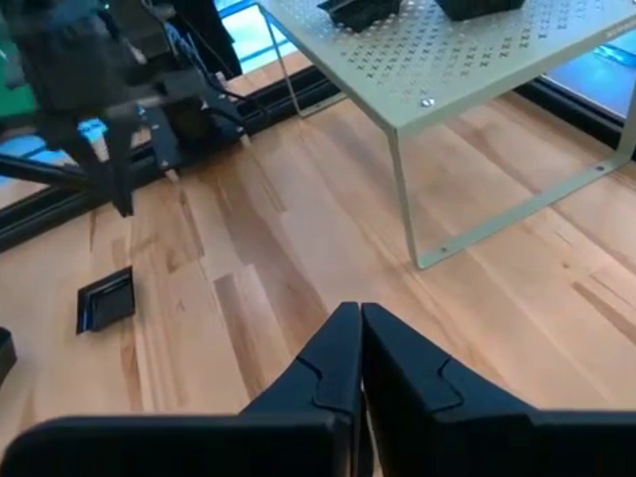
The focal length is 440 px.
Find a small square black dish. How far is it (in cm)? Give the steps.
Position in the image: (106, 297)
Edge pixels: (77, 315), (132, 289)
Apparent size = sqrt((132 - 77)**2 + (315 - 289)**2) = 61 px
Actual size ~ 5.8 cm
Distance from the camera = focal length * actual size / apparent size = 440 * 5.8 / 61 = 41.8 cm
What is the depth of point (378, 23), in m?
0.378
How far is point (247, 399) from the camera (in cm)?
34.7
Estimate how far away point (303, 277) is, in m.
0.414
